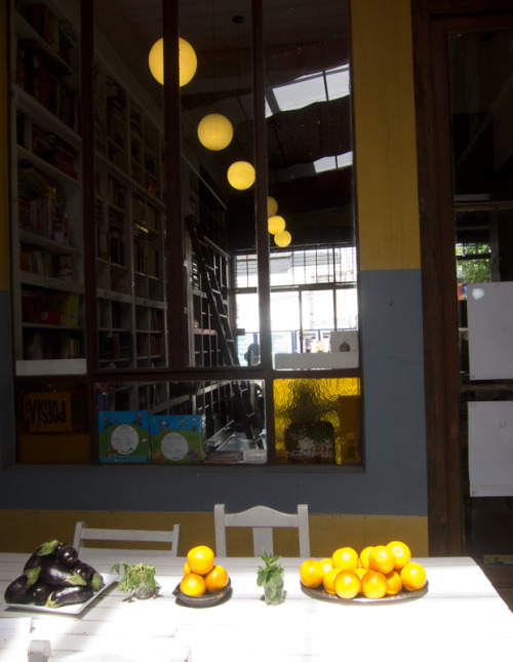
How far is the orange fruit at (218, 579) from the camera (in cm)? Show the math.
Edges: (216, 565), (216, 593)
True size ≈ 8.8 cm
Size in pixels = 593 − 565 = 28 px
Focal length ≈ 550 px
Distance = focal length × true size ÷ size in pixels = 550 × 8.8 ÷ 28 = 172.9 cm
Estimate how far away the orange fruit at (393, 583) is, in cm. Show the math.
Edges: (393, 570), (394, 595)
True size ≈ 7.6 cm
Size in pixels = √((394 − 393)² + (595 − 570)²) = 25 px
Distance = focal length × true size ÷ size in pixels = 550 × 7.6 ÷ 25 = 167.2 cm
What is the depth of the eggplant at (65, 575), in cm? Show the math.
Edges: (44, 566), (85, 586)
True size ≈ 14.3 cm
Size in pixels = √((85 − 44)² + (586 − 566)²) = 46 px
Distance = focal length × true size ÷ size in pixels = 550 × 14.3 ÷ 46 = 171.0 cm
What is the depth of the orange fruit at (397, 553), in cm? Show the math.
Edges: (392, 541), (402, 568)
True size ≈ 9.4 cm
Size in pixels = √((402 − 392)² + (568 − 541)²) = 29 px
Distance = focal length × true size ÷ size in pixels = 550 × 9.4 ÷ 29 = 178.3 cm
